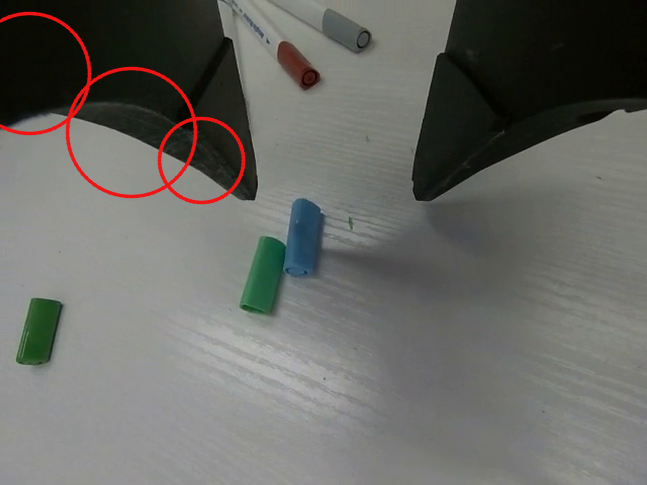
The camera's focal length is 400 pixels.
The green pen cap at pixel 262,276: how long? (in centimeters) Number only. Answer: 3.1
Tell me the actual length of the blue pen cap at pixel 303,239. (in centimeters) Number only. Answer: 3.2
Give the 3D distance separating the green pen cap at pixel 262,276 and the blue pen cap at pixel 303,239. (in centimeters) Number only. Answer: 2.2
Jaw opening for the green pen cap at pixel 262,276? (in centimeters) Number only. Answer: 1.2
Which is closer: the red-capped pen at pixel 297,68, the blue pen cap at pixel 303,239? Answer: blue pen cap
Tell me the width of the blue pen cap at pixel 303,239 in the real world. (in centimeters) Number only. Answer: 1.3
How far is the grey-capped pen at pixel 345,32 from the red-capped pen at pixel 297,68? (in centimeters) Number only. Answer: 3.2
